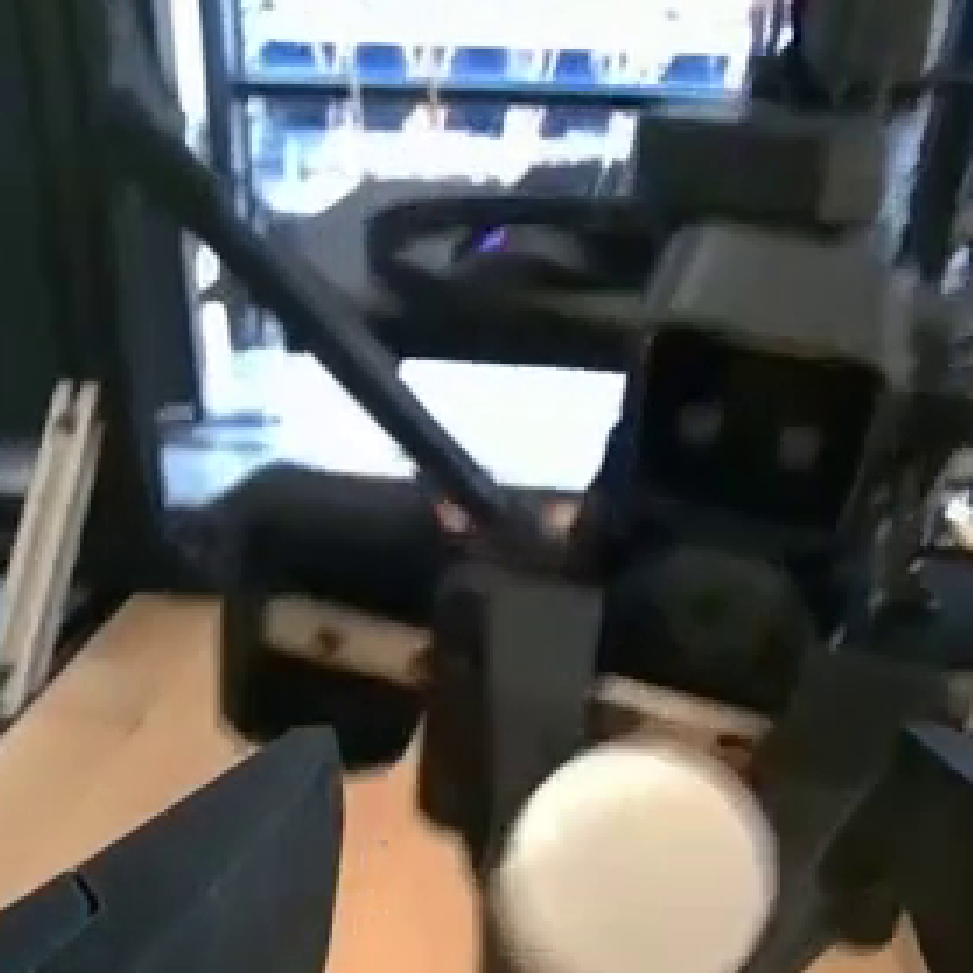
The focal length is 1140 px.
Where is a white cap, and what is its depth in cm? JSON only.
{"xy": [631, 873], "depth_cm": 11.1}
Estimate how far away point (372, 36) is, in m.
3.280
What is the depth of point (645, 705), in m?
0.199
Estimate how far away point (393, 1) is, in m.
3.232
